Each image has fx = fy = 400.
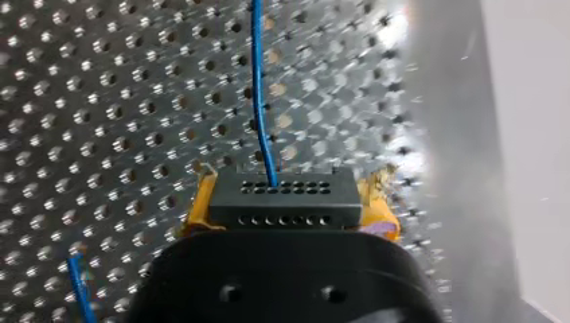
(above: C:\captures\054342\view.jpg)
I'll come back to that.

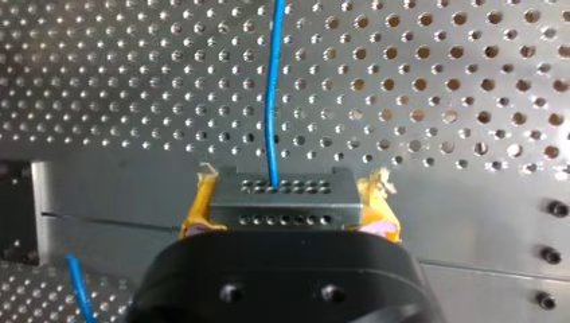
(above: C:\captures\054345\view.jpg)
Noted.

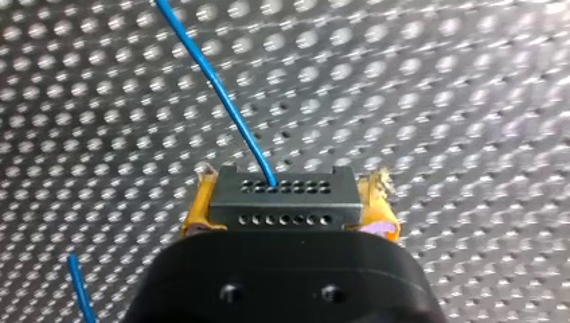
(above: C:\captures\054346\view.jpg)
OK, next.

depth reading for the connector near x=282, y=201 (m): 0.117
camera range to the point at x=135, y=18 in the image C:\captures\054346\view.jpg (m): 0.255
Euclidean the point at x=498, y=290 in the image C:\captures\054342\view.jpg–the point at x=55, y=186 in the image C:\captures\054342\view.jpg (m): 0.285
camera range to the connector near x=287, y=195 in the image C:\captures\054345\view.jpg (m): 0.115
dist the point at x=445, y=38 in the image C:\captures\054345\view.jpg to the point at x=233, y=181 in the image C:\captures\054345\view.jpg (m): 0.195
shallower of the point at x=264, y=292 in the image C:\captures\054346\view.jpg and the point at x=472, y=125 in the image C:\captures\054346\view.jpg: point at x=264, y=292 in the image C:\captures\054346\view.jpg
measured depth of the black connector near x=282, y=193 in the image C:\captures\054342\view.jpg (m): 0.115
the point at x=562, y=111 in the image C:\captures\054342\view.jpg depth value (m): 0.256
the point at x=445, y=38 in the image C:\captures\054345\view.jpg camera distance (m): 0.255
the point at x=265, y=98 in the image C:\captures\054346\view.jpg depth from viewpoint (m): 0.261
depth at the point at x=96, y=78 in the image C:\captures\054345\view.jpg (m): 0.337
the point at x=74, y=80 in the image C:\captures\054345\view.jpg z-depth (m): 0.344
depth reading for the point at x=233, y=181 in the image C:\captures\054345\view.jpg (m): 0.125
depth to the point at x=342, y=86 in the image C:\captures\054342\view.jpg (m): 0.248
